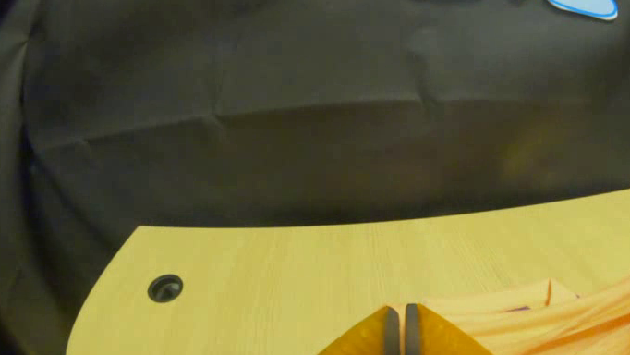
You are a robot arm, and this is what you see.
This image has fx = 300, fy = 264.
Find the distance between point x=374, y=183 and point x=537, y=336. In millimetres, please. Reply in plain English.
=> Point x=537, y=336 lies at a distance from point x=374, y=183 of about 327mm.
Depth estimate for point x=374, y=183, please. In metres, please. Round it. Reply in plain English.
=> The distance from the camera to point x=374, y=183 is 0.44m.
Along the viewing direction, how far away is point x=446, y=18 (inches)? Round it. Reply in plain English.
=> Point x=446, y=18 sits 13in from the camera.
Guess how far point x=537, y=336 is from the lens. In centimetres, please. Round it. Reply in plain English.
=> Point x=537, y=336 appears at a camera distance of 18cm.
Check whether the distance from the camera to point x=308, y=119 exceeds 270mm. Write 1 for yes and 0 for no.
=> 1
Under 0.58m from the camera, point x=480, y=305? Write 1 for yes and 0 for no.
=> 1
